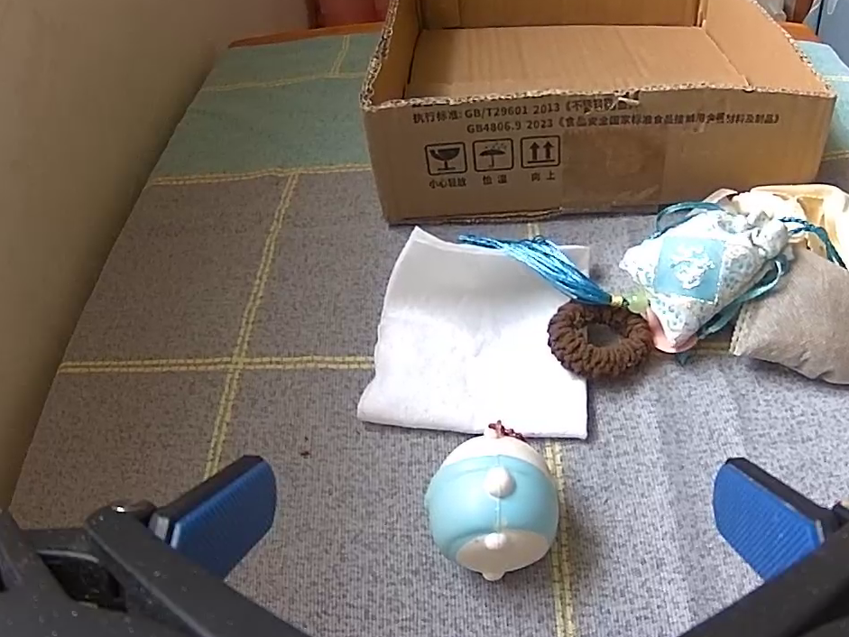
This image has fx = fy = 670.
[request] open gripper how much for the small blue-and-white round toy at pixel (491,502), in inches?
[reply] 1.8 inches
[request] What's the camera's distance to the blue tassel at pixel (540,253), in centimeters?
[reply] 30.3 centimeters
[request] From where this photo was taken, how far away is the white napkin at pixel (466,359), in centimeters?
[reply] 30.0 centimeters
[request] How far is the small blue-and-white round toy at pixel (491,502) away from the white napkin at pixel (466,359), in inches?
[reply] 3.8 inches
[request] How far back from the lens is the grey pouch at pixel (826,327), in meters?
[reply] 0.281 meters
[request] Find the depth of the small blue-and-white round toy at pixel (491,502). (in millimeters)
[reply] 212 millimeters
